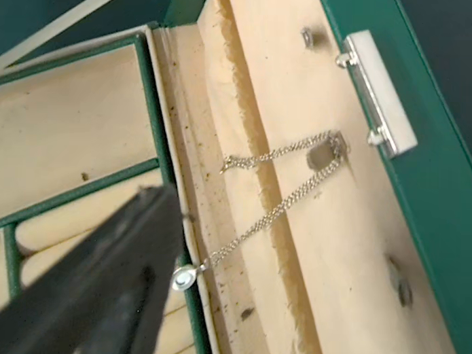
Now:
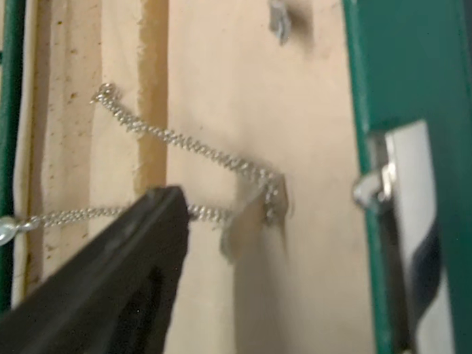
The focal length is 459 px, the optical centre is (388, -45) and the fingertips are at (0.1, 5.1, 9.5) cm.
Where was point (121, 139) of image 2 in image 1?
[246, 180]
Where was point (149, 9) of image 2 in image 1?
[239, 87]
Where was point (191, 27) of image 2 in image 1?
[268, 85]
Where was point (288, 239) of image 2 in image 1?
[352, 167]
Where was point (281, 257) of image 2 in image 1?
[352, 182]
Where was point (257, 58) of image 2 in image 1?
[306, 74]
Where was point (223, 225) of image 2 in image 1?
[321, 190]
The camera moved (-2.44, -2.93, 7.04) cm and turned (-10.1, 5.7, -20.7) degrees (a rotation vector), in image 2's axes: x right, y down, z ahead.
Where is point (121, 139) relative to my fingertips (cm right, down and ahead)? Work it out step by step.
In image 1: (246, 180)
Lens distortion: small
Corrected for the turn = (246, 180) rotated by (10.1, -5.7, 20.7) degrees = (149, 26)
Parallax in y = 26 - 139 = -113 px
Pixels from centre = 26 - (-45) = 71 px
Depth = (focal length × move down - pixels from centre × move ahead) / parallax = (459 × (-2.93) - 71 × 7.04) / (-113) = (-1344.87 - 499.84) / (-113) = -1844.71 / (-113) = 16.3 cm
Right of the camera ≈ -9.6 cm
Down from the camera ≈ 6.1 cm
Offset = (right, down, depth) - fingertips = (-9.6, 6.1, 16.3) - (0.1, 5.1, 9.5) = (-9.7, 1.0, 6.8) cm
Between the fingers? no
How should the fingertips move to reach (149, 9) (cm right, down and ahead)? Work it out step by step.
In image 1: (239, 87)
Lens distortion: small, but non-square pixels can throw off triangulation
Depth ≈ 16.0 cm
Right of the camera ≈ -8.4 cm
Down from the camera ≈ 1.7 cm
Offset = (right, down, depth) - fingertips = (-8.4, 1.7, 16.0) - (0.1, 5.1, 9.5) = (-8.5, -3.4, 6.5) cm
Between the fingers? no
